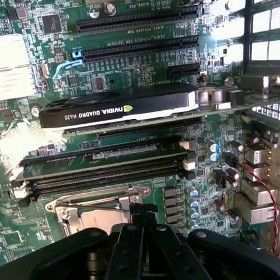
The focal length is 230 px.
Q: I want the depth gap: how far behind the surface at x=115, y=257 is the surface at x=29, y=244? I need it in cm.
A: 14.8
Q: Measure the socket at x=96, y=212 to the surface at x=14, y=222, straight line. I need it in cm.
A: 8.2
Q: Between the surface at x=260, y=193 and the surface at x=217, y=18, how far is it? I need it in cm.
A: 15.4
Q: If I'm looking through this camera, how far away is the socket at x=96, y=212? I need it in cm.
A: 21.8
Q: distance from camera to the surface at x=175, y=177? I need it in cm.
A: 22.6
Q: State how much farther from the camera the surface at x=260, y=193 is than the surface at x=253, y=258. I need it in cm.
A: 13.0
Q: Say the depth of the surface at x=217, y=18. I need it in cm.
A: 18.4
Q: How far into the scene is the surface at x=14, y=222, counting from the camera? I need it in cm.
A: 21.6
